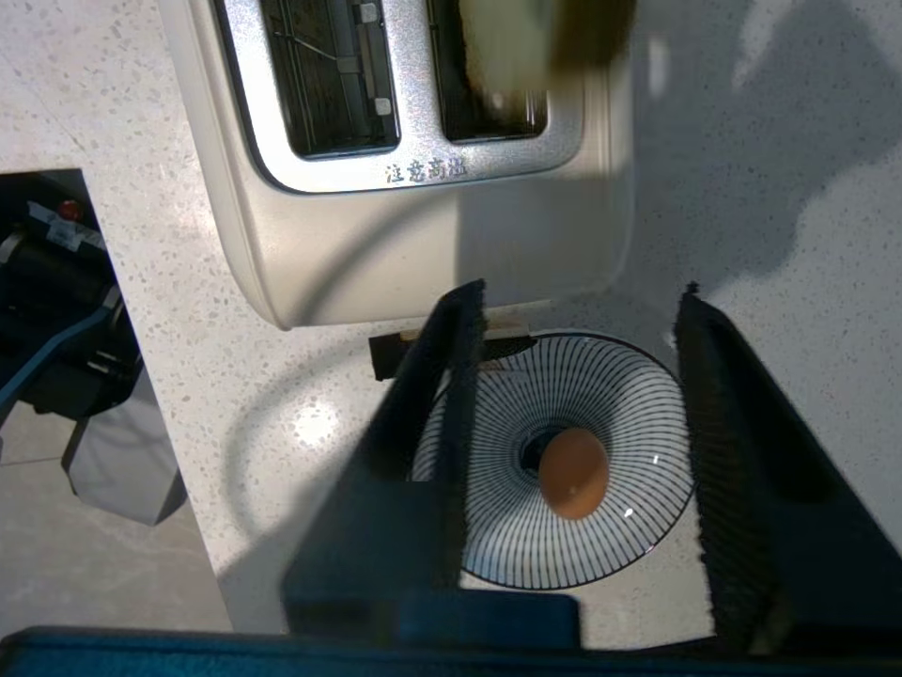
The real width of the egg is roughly 40 mm.
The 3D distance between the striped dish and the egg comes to 76 mm.
